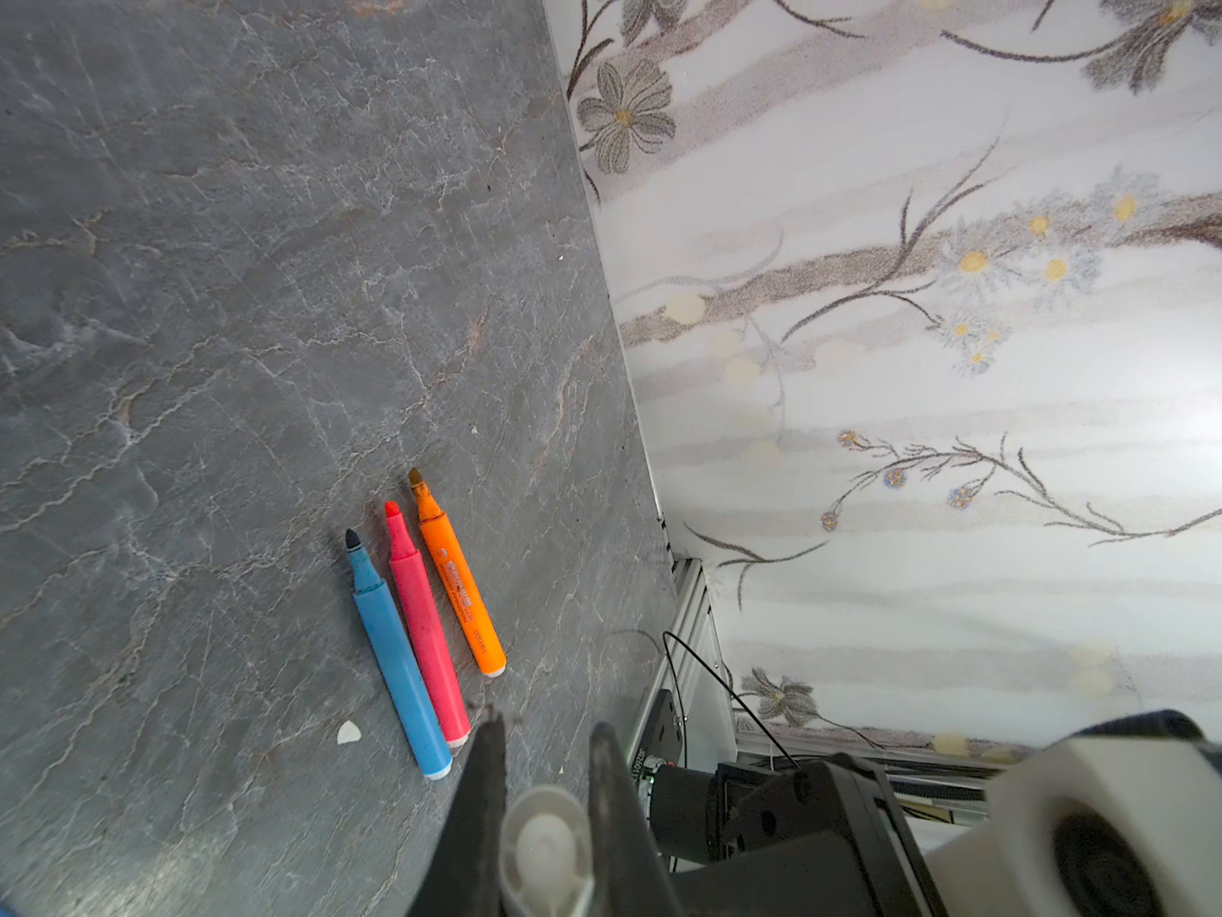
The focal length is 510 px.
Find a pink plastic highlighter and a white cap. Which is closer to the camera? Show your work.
Pink plastic highlighter: at (407, 565), depth ≈ 24.0 cm
White cap: at (544, 864), depth ≈ 7.1 cm
Compare the depths: 7.1 < 24.0
Answer: white cap
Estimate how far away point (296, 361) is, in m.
0.216
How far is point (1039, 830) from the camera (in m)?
0.100
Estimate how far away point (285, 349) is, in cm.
21.3
